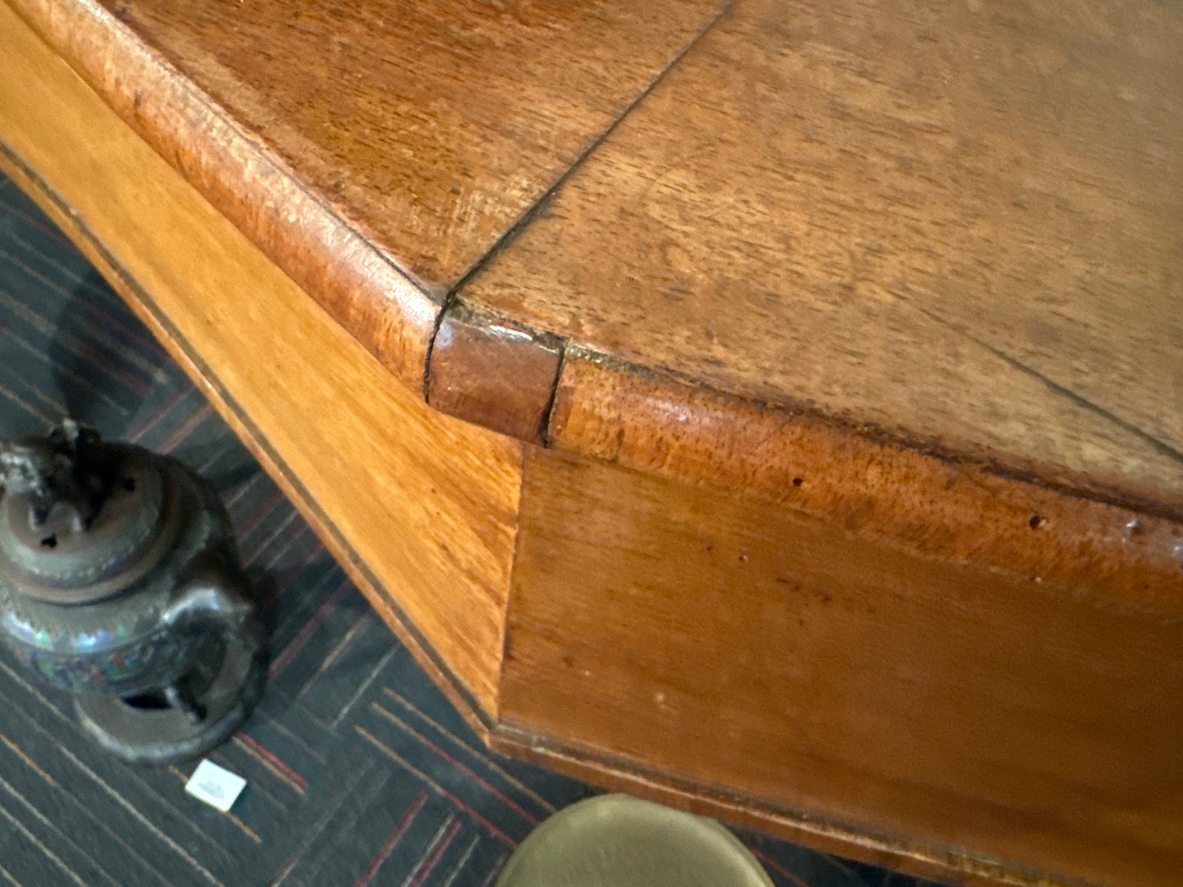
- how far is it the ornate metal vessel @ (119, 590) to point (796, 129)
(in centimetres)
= 70.3
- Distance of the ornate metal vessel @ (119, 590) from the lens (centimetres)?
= 116.1
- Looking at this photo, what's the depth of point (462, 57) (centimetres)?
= 73.3
